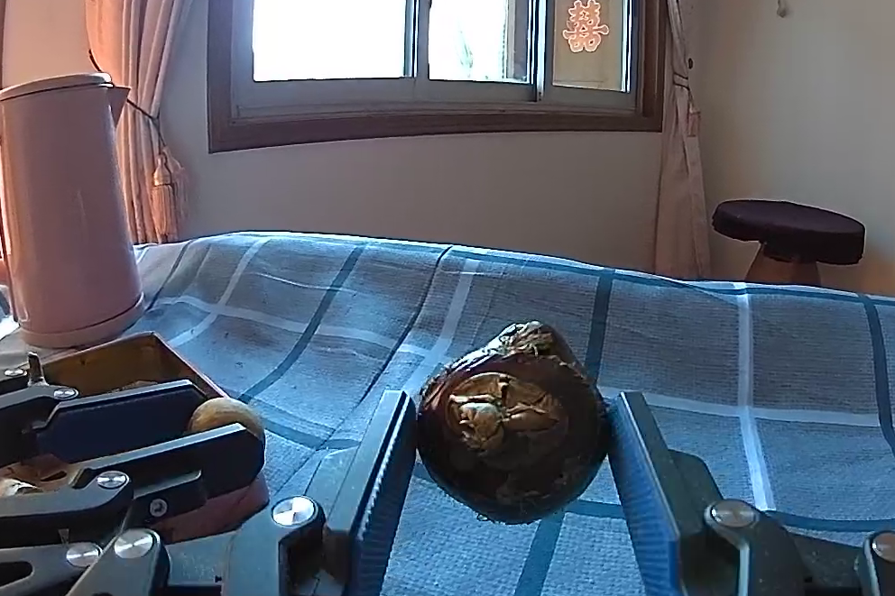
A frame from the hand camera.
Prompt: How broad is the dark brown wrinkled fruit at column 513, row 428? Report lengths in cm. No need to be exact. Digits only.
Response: 4

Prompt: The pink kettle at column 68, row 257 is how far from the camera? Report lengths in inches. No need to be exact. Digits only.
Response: 14

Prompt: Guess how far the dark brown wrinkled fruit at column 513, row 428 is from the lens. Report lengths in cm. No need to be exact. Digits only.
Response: 11

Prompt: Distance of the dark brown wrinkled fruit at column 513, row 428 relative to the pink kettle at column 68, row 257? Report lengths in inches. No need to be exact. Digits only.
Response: 18

